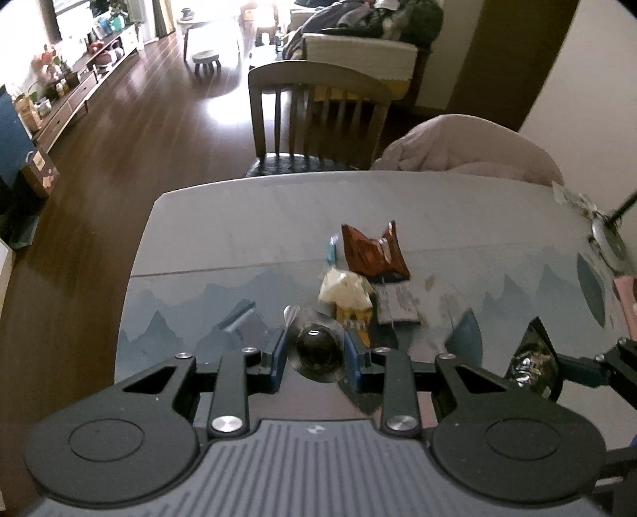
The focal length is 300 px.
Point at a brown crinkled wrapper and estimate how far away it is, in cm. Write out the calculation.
Location: (379, 261)
Edge pixels: (345, 254), (400, 250)
Size in the image = √((400 − 345)² + (254 − 250)²) = 55 px
Real size ≈ 8.3 cm
Depth = focal length × real size / size in the image = 300 × 8.3 / 55 = 45.3 cm
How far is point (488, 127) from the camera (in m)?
0.67
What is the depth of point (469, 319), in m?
0.42
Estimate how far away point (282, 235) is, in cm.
47.4
